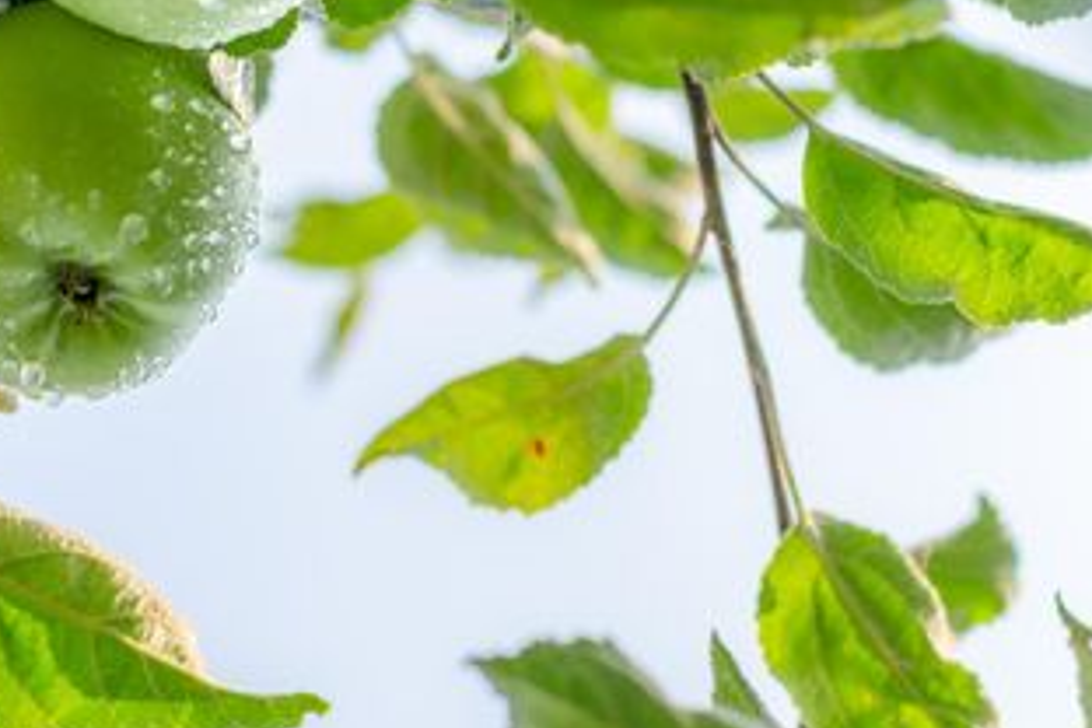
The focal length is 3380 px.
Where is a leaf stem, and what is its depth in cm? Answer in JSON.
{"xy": [743, 306], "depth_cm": 68.0}
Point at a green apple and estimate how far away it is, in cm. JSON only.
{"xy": [54, 204], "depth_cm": 55.3}
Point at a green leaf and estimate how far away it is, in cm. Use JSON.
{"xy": [26, 631], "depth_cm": 59.1}
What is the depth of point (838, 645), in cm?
61.3
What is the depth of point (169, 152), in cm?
55.8
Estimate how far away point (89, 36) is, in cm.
55.2
